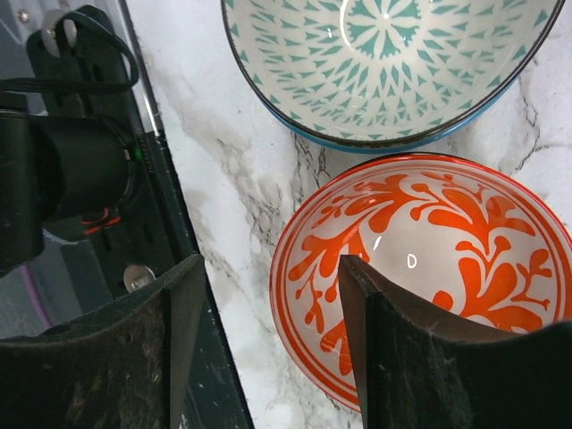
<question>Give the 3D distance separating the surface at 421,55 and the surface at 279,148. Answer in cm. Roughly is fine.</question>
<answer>It's about 9 centimetres.</answer>
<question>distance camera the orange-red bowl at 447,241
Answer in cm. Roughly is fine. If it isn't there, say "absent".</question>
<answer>The camera is 17 centimetres from the orange-red bowl at 447,241.</answer>
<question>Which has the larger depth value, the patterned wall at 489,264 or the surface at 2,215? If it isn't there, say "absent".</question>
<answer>absent</answer>
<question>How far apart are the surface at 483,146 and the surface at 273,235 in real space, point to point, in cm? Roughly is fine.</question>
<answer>Best guess: 13 centimetres.</answer>
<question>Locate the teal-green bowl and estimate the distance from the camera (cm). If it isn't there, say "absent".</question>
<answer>384,63, 17 centimetres</answer>
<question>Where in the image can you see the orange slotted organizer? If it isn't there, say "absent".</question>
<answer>absent</answer>
